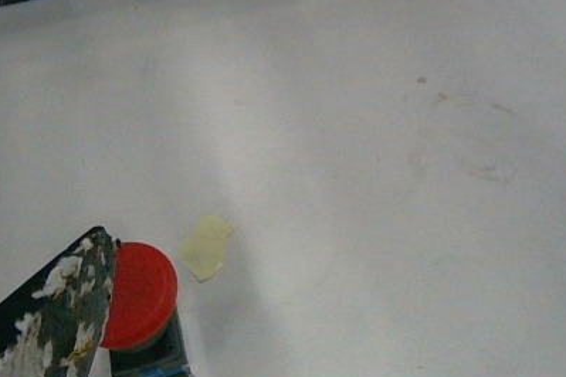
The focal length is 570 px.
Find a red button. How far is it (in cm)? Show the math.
Pixel: (143, 296)
Edge pixels: (134, 347), (151, 246)
Span in pixels = sqrt((151 - 134)**2 + (347 - 246)**2) = 102 px
Actual span ~ 3.5 cm
Depth = focal length * actual span / span in pixels = 570 * 3.5 / 102 = 19.6 cm
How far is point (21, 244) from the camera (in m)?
0.29
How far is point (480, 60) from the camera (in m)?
0.38
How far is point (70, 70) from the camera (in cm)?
37.4
